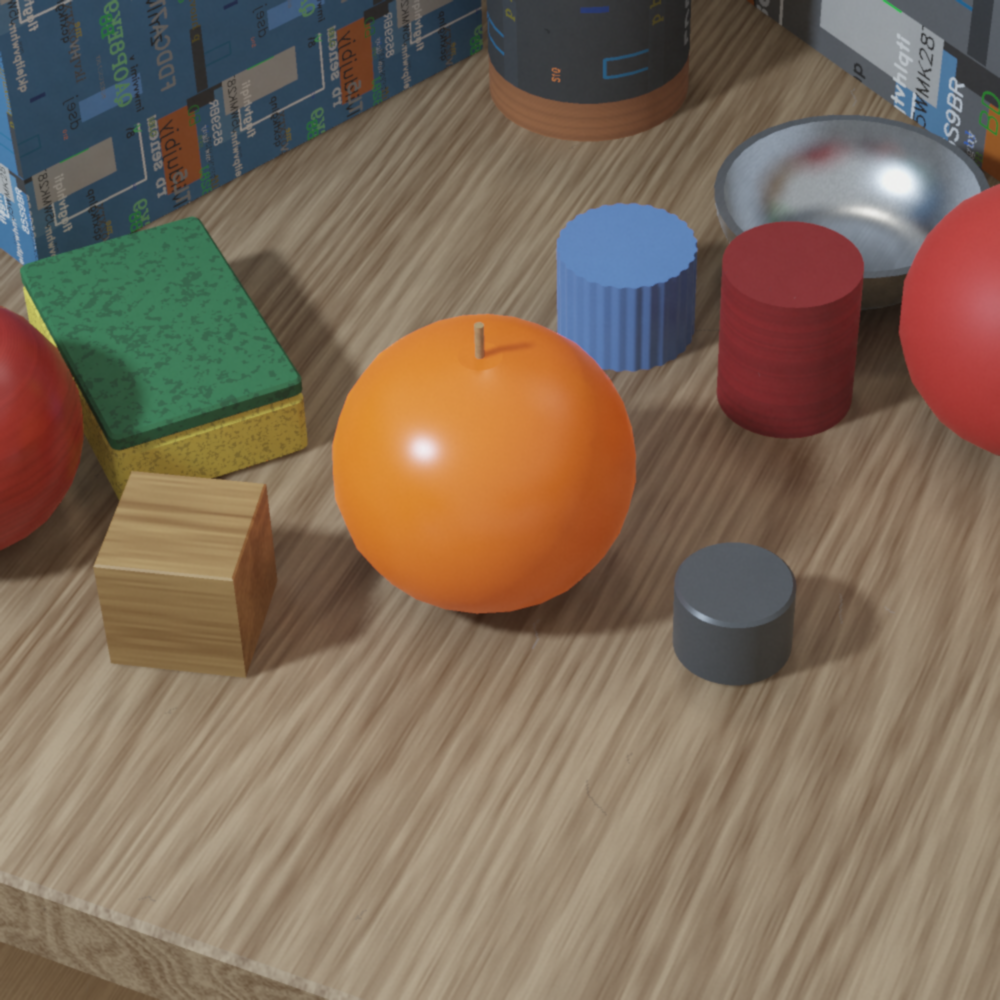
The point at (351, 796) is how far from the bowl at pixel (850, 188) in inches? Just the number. 11.2
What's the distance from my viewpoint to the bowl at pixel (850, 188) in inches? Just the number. 32.2
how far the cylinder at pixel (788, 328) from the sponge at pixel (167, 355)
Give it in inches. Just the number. 7.0
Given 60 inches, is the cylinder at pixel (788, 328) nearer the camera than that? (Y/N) Y.
